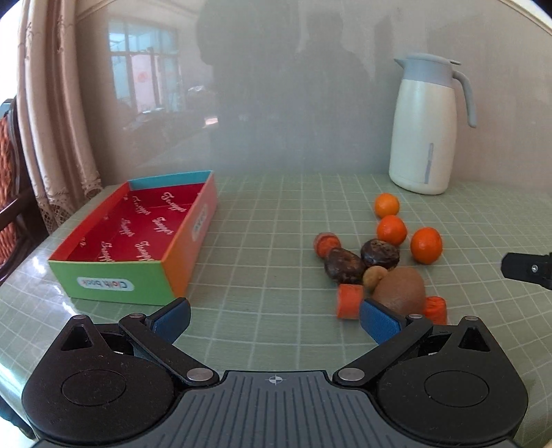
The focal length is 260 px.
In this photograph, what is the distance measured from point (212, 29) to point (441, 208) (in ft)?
1.916

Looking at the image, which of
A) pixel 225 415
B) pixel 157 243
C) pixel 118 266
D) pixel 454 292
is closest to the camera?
pixel 225 415

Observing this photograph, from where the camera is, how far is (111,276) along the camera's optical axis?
0.214 meters

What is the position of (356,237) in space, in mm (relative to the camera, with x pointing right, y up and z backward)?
(107, 0, -330)

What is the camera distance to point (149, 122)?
20.98 inches

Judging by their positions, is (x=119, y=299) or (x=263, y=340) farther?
(x=119, y=299)

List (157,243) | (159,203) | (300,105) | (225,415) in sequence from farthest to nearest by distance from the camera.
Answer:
1. (300,105)
2. (159,203)
3. (157,243)
4. (225,415)

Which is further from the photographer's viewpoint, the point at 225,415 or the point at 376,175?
the point at 376,175

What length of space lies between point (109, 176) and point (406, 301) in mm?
761

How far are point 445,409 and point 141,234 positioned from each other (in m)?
0.401

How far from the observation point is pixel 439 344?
7.7cm

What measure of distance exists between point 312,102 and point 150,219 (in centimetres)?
39.0

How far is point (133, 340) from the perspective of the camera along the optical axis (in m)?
0.074

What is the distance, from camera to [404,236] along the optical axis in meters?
0.289

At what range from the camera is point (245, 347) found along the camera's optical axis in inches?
7.92

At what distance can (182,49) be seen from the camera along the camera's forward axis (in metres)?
0.434

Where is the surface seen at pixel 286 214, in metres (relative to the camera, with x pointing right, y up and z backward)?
(0.016, 0.035, -0.389)

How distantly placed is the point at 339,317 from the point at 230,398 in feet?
0.580

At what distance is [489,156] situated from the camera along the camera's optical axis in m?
0.462

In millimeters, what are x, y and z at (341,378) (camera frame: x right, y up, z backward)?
(17, -37, -59)

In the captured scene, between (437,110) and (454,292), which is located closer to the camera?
(454,292)

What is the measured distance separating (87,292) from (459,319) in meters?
0.395

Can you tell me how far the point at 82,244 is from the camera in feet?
0.917
